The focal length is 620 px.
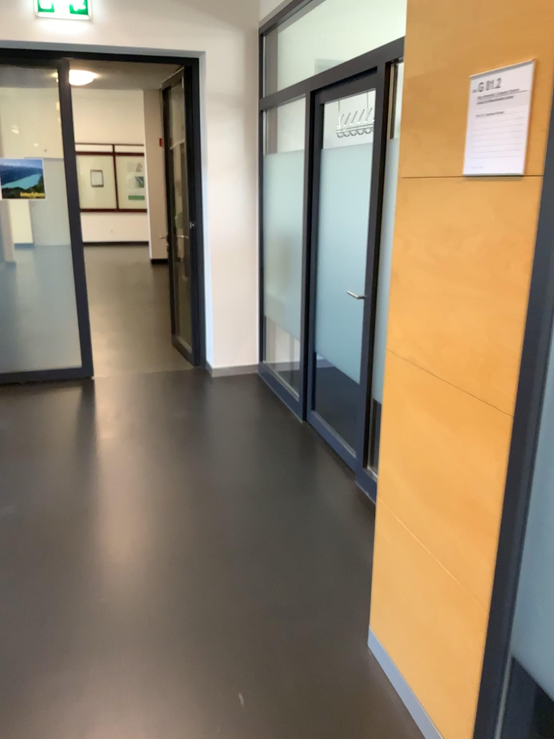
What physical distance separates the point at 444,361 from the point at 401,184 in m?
0.50

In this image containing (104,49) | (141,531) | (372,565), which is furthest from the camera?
(104,49)

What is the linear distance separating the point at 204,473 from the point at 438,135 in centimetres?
239

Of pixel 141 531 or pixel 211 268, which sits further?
pixel 211 268

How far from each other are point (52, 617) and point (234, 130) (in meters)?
3.66

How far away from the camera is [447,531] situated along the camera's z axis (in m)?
1.62

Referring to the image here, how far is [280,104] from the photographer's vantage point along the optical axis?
15.5ft

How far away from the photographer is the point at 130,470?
3.46m

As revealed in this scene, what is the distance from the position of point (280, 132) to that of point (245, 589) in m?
3.53

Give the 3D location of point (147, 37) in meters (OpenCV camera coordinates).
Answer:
(-0.90, -2.26, 4.32)

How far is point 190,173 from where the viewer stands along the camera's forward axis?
4859 millimetres

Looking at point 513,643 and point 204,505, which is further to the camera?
point 204,505

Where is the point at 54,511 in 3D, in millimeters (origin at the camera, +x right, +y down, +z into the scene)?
(-1081, 732, 3031)

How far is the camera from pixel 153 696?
6.41ft

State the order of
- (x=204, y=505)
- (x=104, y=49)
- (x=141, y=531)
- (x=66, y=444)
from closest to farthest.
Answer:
(x=141, y=531), (x=204, y=505), (x=66, y=444), (x=104, y=49)

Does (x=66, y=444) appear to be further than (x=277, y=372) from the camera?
No

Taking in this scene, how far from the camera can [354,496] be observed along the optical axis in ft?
10.5

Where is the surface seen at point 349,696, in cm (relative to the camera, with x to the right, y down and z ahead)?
(23, 106, 197)

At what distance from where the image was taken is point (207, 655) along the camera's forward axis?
212cm

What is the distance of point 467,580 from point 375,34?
236 centimetres

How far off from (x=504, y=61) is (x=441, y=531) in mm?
1136

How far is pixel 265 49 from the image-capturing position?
183 inches

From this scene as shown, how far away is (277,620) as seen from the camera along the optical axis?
2.29m
